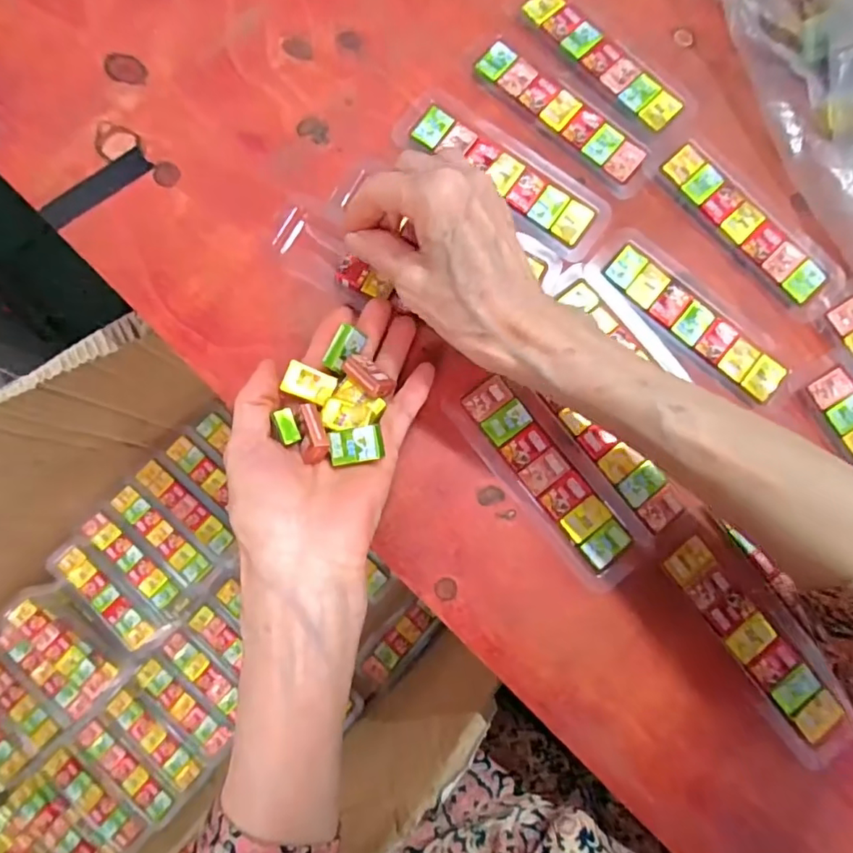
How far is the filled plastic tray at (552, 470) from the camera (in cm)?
30.3
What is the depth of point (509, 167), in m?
0.327
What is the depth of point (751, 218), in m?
0.330
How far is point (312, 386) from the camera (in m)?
0.276
